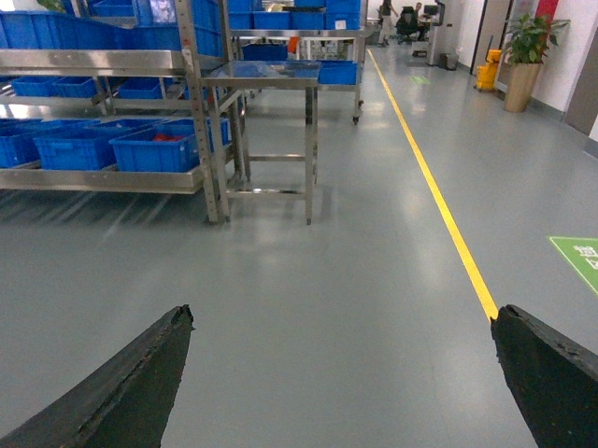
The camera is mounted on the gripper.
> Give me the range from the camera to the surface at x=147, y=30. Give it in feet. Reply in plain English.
Roughly 6.4 ft.
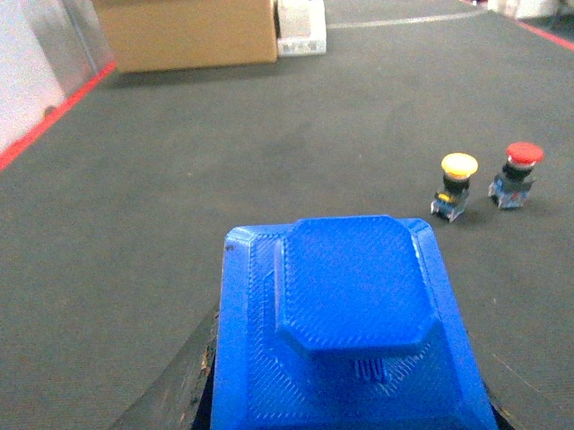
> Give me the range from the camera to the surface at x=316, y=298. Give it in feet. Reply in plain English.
Roughly 0.2 ft.
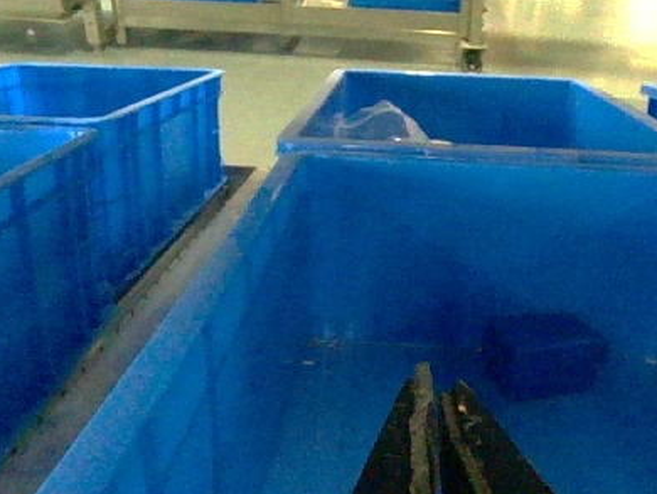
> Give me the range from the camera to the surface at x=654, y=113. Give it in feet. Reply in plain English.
Roughly 2.9 ft.
